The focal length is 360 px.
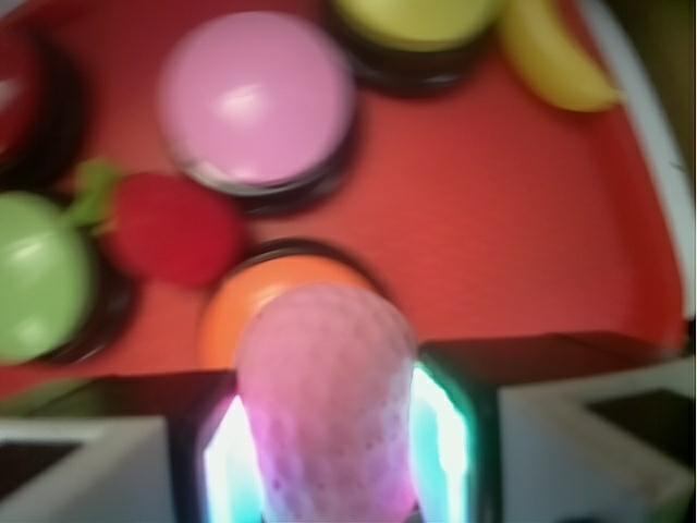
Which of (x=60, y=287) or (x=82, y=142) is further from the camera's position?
(x=82, y=142)

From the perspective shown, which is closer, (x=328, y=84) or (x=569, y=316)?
(x=328, y=84)

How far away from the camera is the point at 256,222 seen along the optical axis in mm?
172

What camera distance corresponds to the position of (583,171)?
0.18 m

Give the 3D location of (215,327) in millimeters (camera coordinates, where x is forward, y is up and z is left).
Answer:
(145, -25, 47)

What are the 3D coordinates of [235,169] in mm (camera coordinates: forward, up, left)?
(144, 39, 39)

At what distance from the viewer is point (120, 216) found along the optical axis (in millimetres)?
139

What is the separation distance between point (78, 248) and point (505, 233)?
7.65 inches

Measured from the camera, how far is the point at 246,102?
14.3 cm

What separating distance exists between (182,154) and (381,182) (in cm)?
9.1

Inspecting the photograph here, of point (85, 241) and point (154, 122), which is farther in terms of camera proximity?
point (154, 122)

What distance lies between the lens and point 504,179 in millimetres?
175

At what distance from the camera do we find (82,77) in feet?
0.56

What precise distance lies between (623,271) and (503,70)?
0.12 meters

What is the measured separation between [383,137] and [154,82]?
0.389ft

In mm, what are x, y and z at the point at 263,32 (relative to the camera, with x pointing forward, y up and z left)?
(145, 98, 28)

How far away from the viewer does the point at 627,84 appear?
182 mm

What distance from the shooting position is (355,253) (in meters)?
0.17

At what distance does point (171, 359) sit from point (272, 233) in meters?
0.08

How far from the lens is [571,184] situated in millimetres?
176

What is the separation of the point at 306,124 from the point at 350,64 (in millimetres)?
49
